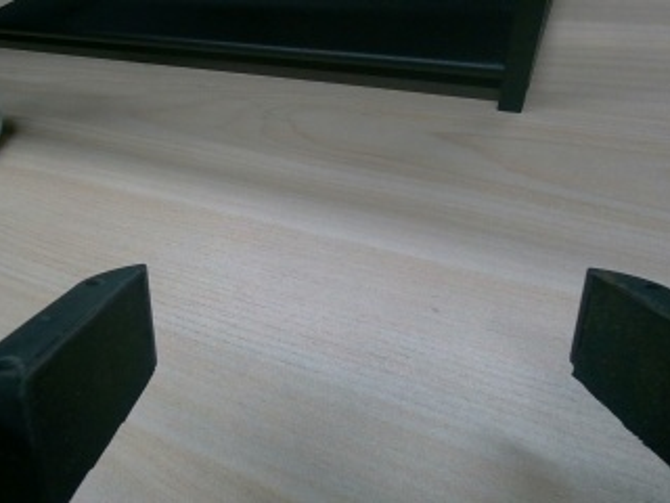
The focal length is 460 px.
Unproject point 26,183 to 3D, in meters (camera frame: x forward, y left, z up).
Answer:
(0.278, 0.194, 0.043)

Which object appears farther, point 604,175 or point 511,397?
point 604,175

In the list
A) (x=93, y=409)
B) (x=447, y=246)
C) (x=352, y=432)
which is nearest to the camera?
(x=93, y=409)

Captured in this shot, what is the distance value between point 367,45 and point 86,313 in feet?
0.93

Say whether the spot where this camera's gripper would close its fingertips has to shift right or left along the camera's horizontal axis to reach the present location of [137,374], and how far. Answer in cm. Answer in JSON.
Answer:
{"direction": "left", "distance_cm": 4.3}

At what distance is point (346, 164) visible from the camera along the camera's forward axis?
0.26 m

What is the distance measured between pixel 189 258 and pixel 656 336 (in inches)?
7.52

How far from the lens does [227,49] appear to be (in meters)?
0.33

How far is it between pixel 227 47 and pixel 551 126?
22.9 centimetres

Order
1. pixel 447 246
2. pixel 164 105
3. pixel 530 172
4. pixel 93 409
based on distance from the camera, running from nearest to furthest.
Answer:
pixel 93 409 → pixel 447 246 → pixel 530 172 → pixel 164 105

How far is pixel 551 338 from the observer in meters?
0.17

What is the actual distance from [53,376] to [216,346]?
12.8 centimetres

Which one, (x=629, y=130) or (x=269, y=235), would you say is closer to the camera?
(x=269, y=235)

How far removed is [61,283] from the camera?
0.22 meters

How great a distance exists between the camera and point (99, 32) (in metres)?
0.38

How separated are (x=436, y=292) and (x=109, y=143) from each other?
0.24 metres

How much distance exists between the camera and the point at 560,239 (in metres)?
0.21

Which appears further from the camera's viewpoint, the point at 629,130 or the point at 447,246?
the point at 629,130

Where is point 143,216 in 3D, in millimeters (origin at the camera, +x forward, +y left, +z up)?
(246, 105, 19)

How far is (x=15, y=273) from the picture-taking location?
0.739ft

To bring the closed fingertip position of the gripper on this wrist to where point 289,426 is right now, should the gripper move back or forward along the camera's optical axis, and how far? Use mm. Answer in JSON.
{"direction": "forward", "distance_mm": 48}

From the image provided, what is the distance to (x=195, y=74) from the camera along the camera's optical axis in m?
0.36

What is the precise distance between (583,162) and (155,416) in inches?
9.33

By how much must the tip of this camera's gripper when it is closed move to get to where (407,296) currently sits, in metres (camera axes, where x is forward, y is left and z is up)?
(0.082, -0.025, -0.013)

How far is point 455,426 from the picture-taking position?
0.16m

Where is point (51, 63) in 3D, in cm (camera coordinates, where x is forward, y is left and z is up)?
(40.1, 25.7, 17.0)

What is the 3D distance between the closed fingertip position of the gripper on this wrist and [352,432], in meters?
0.07
